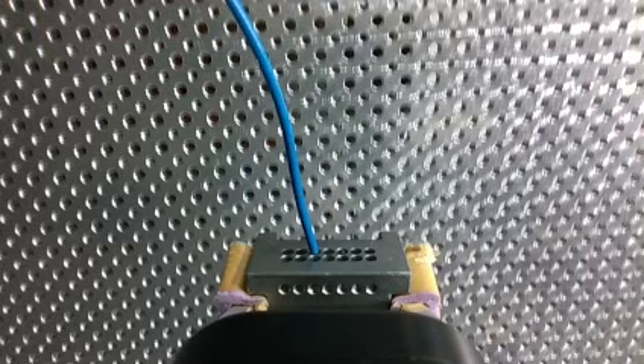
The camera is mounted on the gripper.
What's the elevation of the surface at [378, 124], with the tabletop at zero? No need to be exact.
Its height is 0 cm.
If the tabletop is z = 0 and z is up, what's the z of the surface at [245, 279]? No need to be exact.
It's 24 cm up.
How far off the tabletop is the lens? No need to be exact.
It's 33 cm up.
